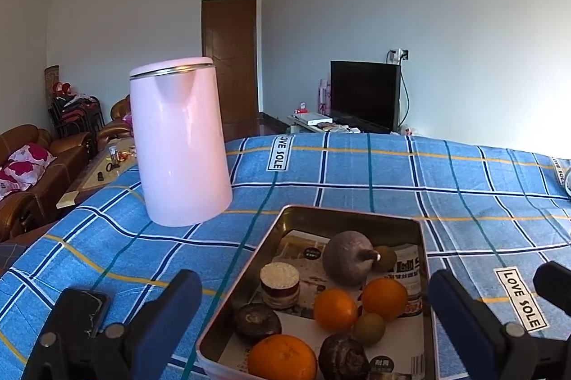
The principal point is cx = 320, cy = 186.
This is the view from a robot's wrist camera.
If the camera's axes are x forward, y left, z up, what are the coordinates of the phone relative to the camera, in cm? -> 18.4, 21.1, -11.4
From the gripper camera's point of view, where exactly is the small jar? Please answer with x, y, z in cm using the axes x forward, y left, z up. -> 21.7, 2.7, -7.5
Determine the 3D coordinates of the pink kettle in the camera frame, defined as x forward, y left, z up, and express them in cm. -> 30.7, 16.4, 6.3
